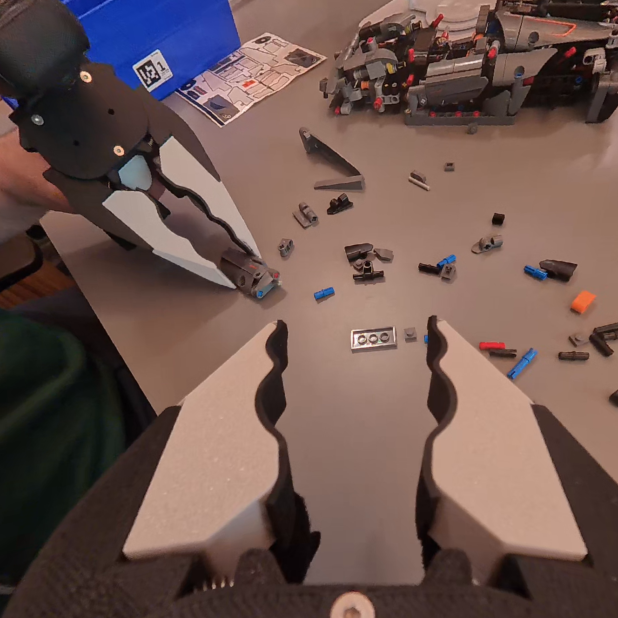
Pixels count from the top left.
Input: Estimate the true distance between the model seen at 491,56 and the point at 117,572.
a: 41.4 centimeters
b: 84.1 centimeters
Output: a: 41.4 centimeters
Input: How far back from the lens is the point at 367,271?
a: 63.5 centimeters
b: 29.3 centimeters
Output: b: 29.3 centimeters
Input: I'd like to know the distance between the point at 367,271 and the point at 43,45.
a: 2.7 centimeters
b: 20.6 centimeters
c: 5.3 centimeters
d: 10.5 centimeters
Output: b: 20.6 centimeters
